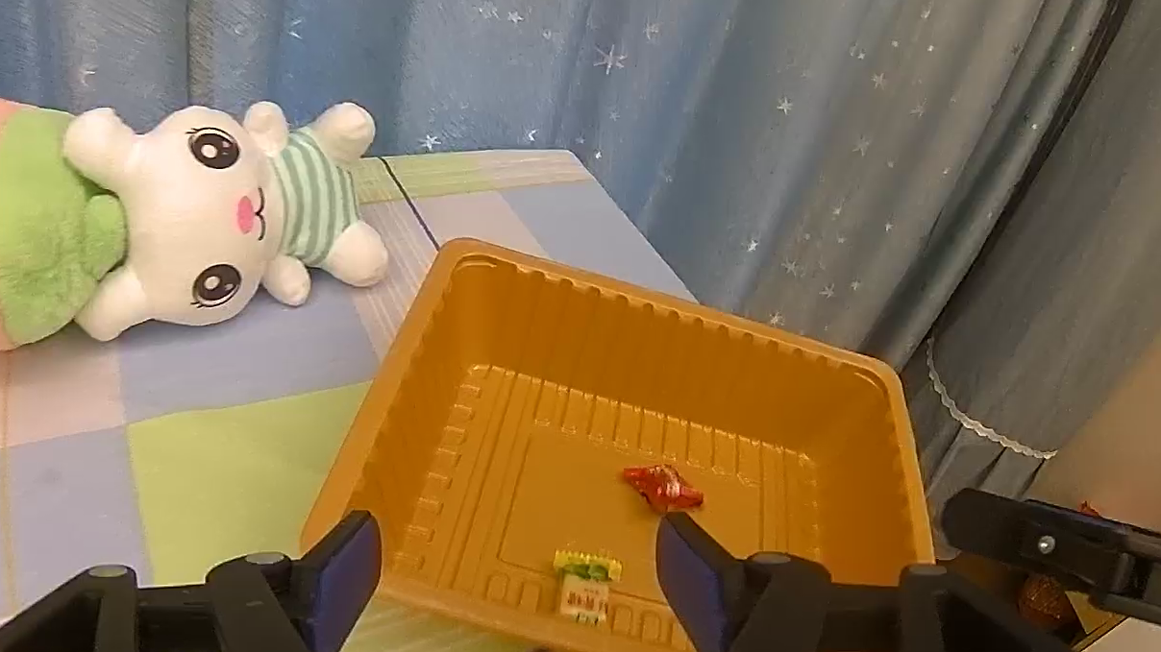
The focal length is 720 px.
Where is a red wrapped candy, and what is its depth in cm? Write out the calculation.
Pixel: (662, 489)
Edge pixels: (638, 466), (687, 510)
Size in the image = √((687 − 638)² + (510 − 466)²) = 66 px
Real size ≈ 3.5 cm
Depth = focal length × real size / size in the image = 720 × 3.5 / 66 = 38.2 cm
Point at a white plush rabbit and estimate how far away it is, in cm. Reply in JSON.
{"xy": [209, 225], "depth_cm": 35.0}
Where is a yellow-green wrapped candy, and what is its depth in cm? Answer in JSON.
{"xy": [585, 587], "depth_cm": 31.1}
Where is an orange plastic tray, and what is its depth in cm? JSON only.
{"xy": [876, 383], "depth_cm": 37.8}
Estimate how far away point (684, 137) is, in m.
0.842
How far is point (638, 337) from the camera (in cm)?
39.3
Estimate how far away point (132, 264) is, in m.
0.348
